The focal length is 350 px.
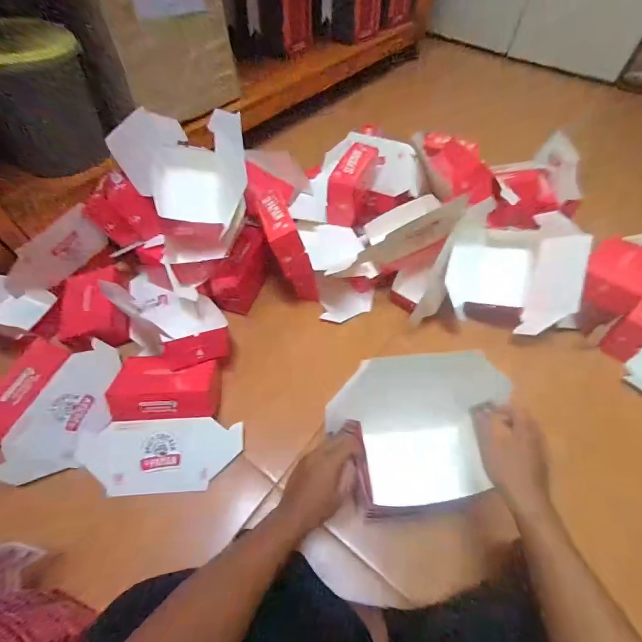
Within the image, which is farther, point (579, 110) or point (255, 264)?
point (579, 110)

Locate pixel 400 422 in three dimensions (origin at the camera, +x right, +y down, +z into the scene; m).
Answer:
(0.126, 0.161, 0.559)

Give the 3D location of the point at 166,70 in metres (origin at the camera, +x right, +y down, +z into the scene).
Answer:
(-0.435, -0.707, 0.995)

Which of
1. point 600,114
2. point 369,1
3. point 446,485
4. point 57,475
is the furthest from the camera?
point 600,114

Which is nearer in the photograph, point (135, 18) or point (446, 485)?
point (446, 485)

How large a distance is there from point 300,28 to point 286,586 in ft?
6.053

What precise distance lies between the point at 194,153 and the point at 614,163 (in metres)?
2.401

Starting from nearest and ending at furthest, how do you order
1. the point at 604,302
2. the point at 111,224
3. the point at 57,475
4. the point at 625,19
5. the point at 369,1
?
the point at 57,475 < the point at 604,302 < the point at 111,224 < the point at 369,1 < the point at 625,19

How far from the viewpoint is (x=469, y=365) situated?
56.7cm

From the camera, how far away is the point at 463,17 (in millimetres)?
1785

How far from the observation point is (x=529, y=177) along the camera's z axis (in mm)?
1010

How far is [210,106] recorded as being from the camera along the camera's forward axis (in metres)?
1.130

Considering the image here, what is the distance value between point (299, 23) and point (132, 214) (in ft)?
3.955

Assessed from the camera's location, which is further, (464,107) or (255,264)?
(464,107)

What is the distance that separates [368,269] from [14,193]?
0.813 metres

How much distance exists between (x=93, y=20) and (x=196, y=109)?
31.9cm

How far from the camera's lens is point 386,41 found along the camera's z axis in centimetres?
169.1

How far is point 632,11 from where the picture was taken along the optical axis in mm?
1621

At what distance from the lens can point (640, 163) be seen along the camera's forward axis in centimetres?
192.7

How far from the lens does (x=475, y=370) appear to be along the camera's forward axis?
0.566 meters

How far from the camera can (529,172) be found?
100.6cm

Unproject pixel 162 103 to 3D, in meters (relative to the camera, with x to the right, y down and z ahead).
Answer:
(-0.463, -0.635, 1.032)

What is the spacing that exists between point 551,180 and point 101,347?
1231mm
